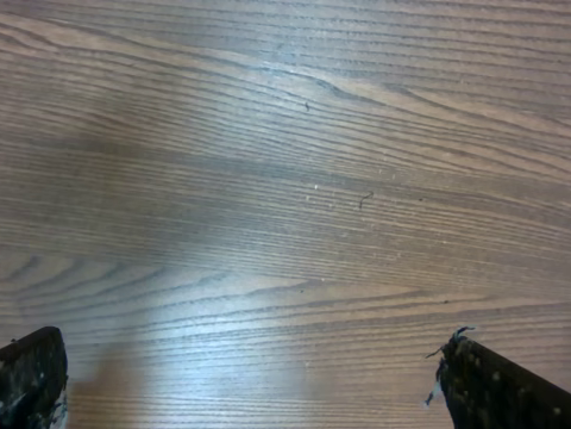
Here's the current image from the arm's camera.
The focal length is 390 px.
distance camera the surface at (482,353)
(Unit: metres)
0.085 m.
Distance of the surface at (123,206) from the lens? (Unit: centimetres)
27.9 cm.
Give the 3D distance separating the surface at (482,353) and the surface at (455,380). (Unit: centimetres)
1.3 cm.
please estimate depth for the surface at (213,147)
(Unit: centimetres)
28.1 cm.
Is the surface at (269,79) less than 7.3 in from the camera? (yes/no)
No.
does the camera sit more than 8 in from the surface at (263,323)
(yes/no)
Yes.
